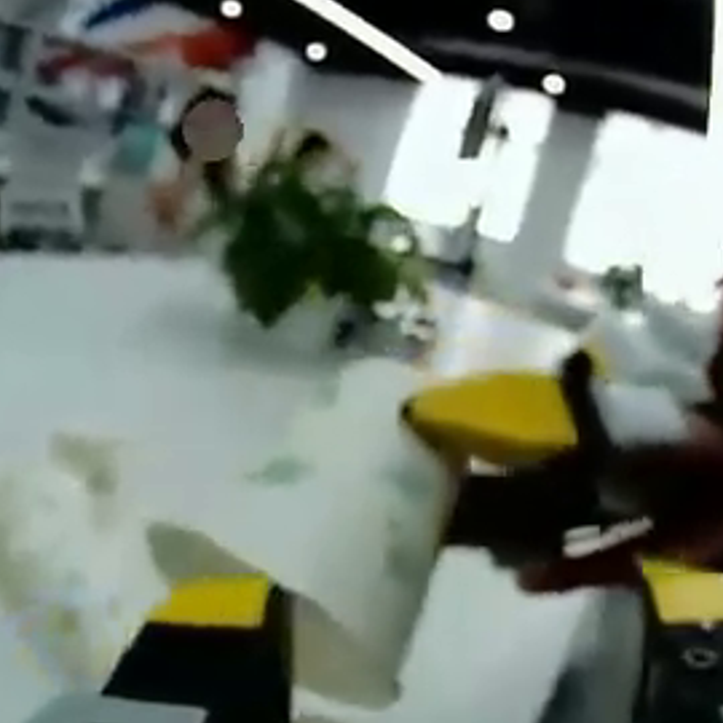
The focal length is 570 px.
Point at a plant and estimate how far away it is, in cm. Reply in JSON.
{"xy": [306, 236], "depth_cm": 79.2}
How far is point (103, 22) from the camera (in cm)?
394.7
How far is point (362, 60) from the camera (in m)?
5.870
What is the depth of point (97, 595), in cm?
24.5
